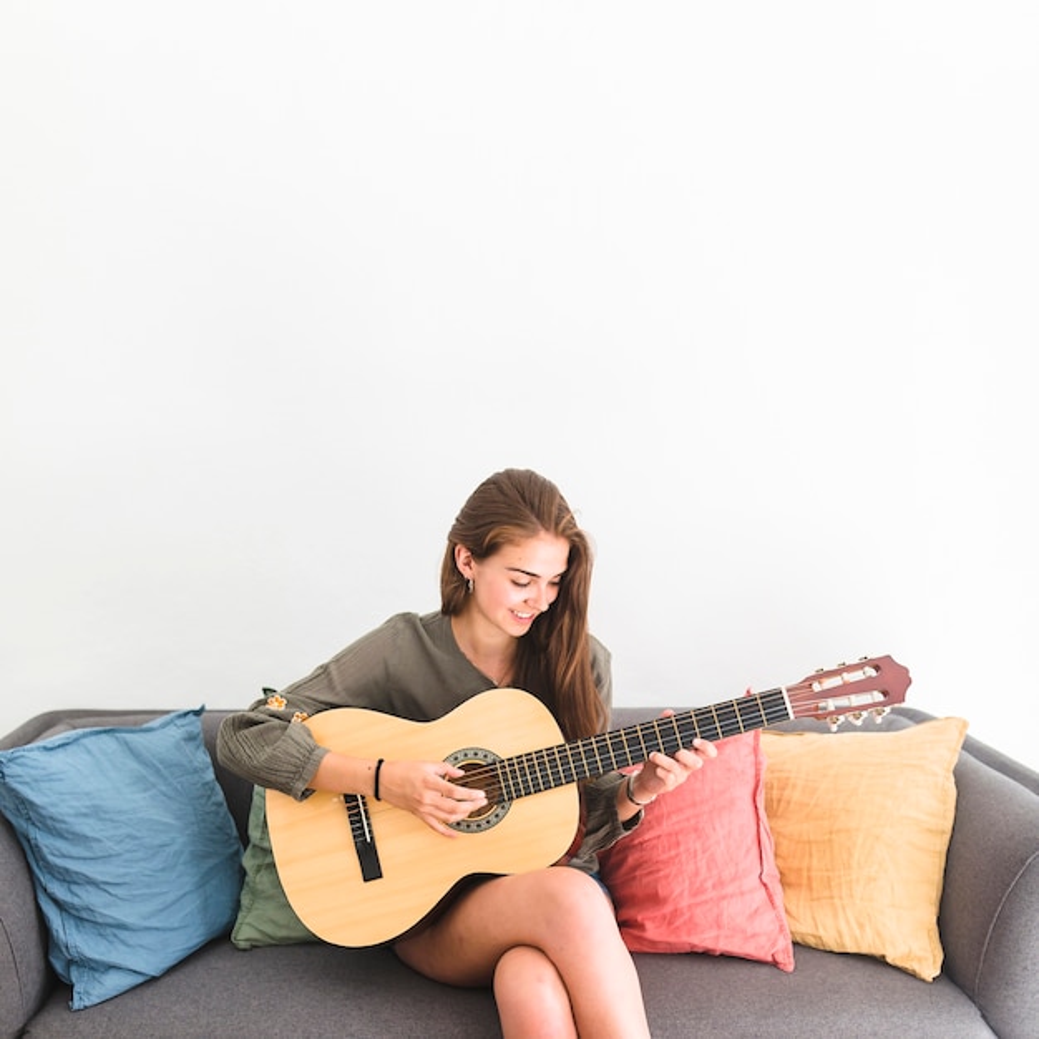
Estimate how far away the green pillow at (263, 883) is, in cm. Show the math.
Opposite edges: (255, 786), (310, 942)
True span ~ 30.5 cm
Span in the image = sqrt((310 - 255)**2 + (942 - 786)**2) = 165 px
Focal length ~ 1040 px
Distance = focal length * true span / span in the image = 1040 * 30.5 / 165 = 192.2 cm
